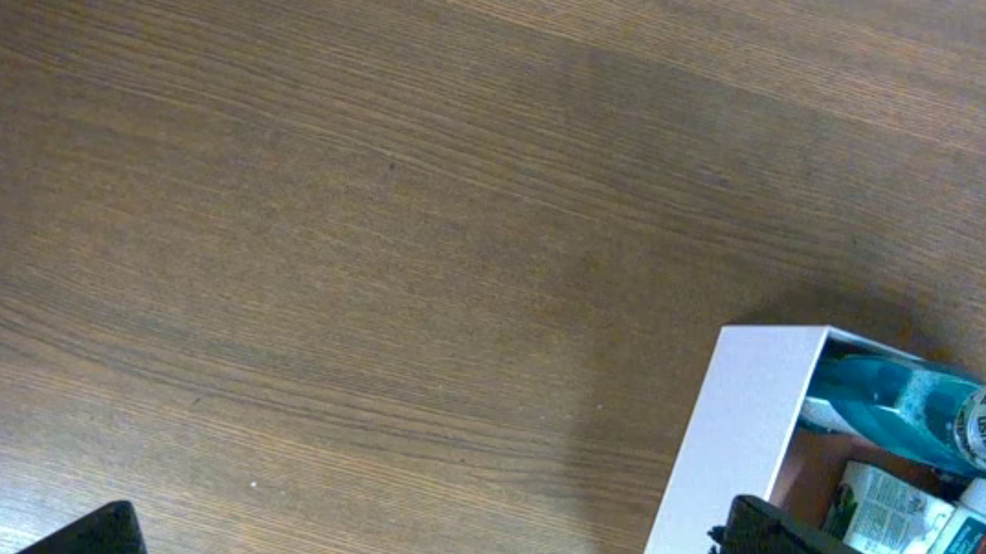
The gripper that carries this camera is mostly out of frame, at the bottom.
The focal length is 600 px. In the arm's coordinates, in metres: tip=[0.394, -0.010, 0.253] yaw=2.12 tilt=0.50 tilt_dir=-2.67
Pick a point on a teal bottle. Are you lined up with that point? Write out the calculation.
Teal bottle: pixel (941, 419)
Where the gripper would land: (418, 395)
Gap right in the picture ≈ 0.198 m
Gap up in the picture ≈ 0.003 m
Picture right, in the arm's axes = (cos(yaw), sin(yaw)) = (cos(2.12), sin(2.12)) = (-0.522, 0.853)
Picture up, in the arm's axes = (-sin(yaw), cos(yaw)) = (-0.853, -0.522)
Move = gap right × picture right + gap up × picture up = 0.198 × (-0.522, 0.853) + 0.003 × (-0.853, -0.522) = (-0.106, 0.167) m
Goal = tip + move = (0.394, -0.010) + (-0.106, 0.167) = (0.288, 0.157) m
Length of the move = √((-0.106)² + 0.167²) = 0.198 m
Lined up (within 0.02 m)? 0.198 ≥ 0.02, so no
